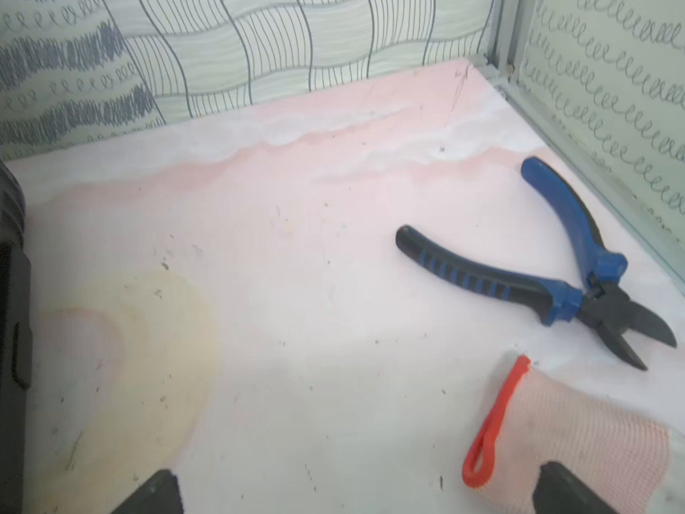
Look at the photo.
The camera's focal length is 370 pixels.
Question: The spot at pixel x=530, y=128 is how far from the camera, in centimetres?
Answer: 32.9 centimetres.

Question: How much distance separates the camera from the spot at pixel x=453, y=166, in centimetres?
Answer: 30.7 centimetres.

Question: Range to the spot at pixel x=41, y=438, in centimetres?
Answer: 20.0 centimetres.

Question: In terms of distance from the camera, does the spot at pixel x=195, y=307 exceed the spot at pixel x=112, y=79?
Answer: No.

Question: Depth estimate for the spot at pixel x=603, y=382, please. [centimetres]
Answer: 18.5 centimetres.

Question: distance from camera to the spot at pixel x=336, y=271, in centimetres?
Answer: 25.2 centimetres.

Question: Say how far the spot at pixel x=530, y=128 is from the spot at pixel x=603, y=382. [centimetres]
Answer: 22.2 centimetres.

